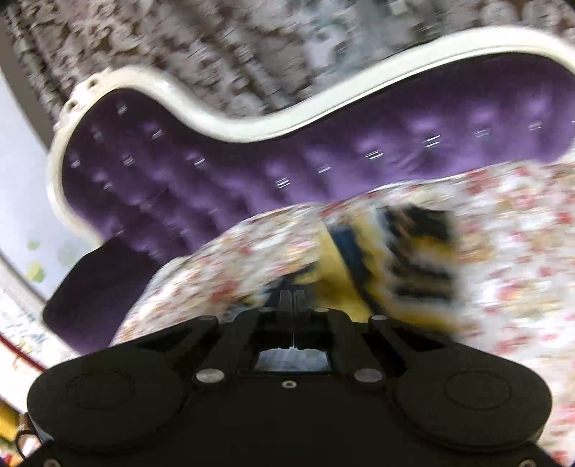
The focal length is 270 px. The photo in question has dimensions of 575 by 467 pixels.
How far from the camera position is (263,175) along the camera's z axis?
507mm

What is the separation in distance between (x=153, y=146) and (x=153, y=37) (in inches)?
9.61

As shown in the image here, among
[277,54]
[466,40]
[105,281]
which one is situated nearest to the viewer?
[466,40]

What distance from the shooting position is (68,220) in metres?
0.530

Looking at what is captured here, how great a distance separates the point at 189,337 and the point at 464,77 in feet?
1.345

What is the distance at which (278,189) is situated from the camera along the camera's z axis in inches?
20.14

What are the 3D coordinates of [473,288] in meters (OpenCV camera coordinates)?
(0.178, 0.050, 0.215)

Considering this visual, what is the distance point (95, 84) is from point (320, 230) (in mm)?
668

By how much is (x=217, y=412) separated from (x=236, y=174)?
514mm

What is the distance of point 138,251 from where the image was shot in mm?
607

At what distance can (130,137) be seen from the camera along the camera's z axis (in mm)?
500

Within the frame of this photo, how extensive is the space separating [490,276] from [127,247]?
0.722 metres

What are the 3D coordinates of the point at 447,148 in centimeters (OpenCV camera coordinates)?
(22.5, -12.7, 32.6)

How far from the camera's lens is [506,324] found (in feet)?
0.560

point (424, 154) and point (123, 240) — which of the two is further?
point (123, 240)

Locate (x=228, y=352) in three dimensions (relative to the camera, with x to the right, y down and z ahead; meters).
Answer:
(-0.017, 0.031, 0.066)

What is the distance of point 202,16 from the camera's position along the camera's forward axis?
0.368 metres

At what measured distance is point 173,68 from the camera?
428mm

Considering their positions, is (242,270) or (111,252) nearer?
(242,270)

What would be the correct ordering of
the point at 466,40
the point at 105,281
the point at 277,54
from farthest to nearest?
the point at 105,281, the point at 277,54, the point at 466,40

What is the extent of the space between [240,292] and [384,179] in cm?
28.0

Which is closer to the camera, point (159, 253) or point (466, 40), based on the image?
point (466, 40)

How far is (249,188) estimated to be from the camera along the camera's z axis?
531mm
